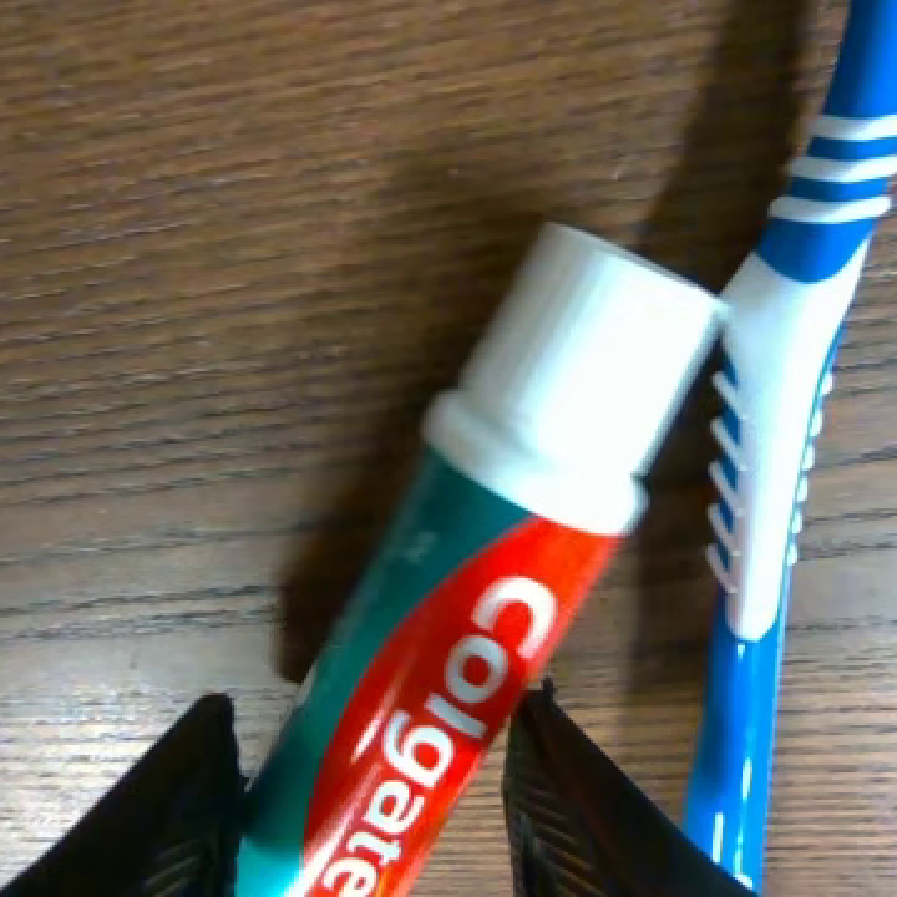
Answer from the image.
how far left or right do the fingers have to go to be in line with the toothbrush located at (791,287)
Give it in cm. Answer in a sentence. The lateral move that lines the hand up with the toothbrush located at (791,287) is 3.9 cm right.
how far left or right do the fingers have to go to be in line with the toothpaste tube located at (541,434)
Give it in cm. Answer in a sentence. The lateral move that lines the hand up with the toothpaste tube located at (541,434) is 1.5 cm right.
